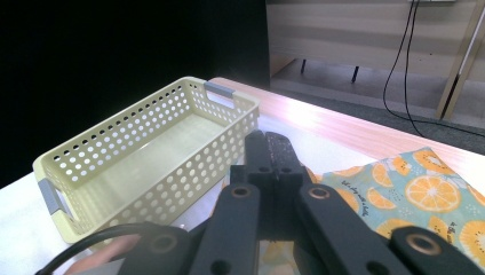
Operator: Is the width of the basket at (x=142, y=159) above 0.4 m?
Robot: nope
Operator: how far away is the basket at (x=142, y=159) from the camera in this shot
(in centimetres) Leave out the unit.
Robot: 45.2
